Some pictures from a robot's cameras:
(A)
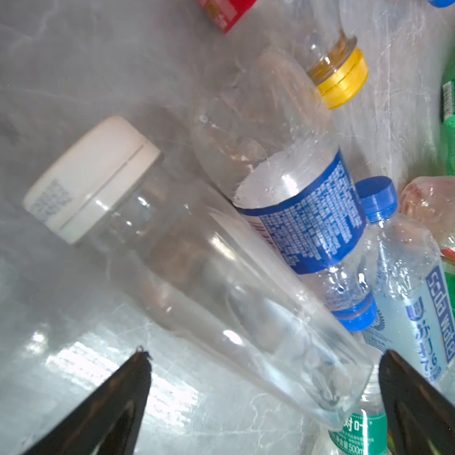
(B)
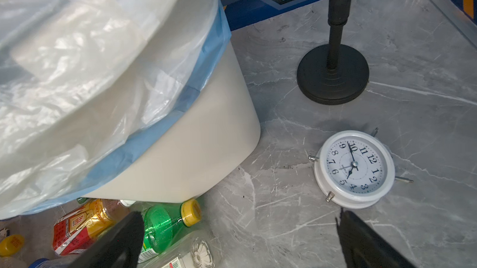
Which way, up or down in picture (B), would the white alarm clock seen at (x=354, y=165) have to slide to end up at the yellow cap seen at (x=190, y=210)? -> Down
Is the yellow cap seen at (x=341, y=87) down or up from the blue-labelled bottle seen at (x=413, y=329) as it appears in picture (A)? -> Up
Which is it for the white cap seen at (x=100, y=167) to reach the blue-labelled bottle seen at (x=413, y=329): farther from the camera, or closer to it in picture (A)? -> Farther
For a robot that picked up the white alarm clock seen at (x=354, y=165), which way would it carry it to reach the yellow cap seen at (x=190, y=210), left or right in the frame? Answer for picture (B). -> Left
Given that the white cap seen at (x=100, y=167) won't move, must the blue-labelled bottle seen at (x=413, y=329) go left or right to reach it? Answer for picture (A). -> Left
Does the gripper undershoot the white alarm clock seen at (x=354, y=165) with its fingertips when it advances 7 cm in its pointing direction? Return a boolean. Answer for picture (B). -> True
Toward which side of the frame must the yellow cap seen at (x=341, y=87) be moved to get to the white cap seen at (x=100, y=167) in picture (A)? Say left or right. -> Left
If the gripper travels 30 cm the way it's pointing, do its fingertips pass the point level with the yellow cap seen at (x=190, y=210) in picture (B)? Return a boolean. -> True
